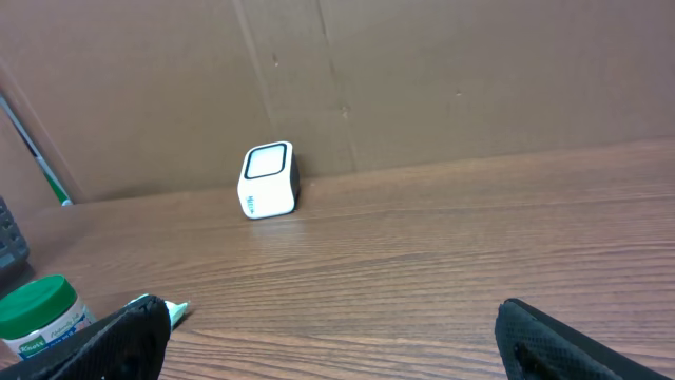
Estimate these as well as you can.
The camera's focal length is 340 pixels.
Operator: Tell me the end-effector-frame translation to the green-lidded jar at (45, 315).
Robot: Left by 28.2 centimeters, then down by 17.7 centimeters, then forward by 17.5 centimeters.
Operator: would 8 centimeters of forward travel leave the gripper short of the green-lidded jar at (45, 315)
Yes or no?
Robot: Yes.
